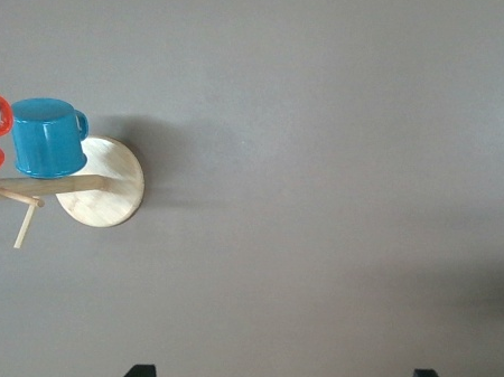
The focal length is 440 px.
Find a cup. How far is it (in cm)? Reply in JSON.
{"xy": [48, 126], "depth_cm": 45.2}
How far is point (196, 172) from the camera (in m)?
0.615
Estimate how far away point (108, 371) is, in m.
0.669
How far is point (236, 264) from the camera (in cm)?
63.3
